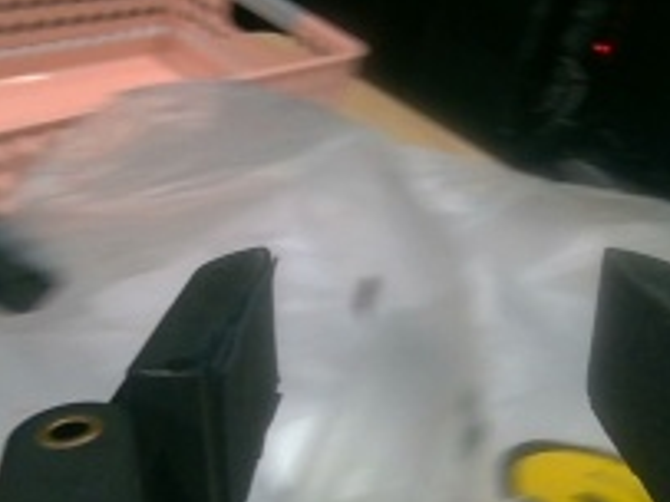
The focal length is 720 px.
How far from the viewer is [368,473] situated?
0.299 m

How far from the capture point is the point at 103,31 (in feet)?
1.840

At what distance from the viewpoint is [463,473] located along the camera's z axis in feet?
0.993

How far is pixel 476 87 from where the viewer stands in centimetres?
172.3

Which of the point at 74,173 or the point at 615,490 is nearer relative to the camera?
the point at 615,490

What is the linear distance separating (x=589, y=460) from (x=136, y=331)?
0.219 metres

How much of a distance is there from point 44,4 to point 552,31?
1547mm

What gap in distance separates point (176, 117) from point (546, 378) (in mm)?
237

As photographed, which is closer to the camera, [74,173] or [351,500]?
[351,500]

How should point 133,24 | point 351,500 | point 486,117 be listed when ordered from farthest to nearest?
point 486,117 → point 133,24 → point 351,500

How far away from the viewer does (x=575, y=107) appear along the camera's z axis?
1.941 meters

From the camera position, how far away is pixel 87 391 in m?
0.318

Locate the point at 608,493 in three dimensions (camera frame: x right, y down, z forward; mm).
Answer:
(118, 104, 297)

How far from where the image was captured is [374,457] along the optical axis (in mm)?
304

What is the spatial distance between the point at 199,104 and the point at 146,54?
22.1 centimetres

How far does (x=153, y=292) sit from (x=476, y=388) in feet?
0.543

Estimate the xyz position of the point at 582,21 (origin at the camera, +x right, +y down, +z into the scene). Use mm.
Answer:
(646, -596, 1855)

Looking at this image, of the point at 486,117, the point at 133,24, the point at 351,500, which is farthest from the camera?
the point at 486,117

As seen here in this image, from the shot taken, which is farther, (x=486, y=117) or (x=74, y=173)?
(x=486, y=117)

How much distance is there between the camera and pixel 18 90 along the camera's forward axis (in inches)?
20.45

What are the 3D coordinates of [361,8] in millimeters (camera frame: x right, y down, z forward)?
(60, -526, 1583)

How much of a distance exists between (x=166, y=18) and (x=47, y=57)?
0.329 ft

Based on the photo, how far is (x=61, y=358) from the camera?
331 mm
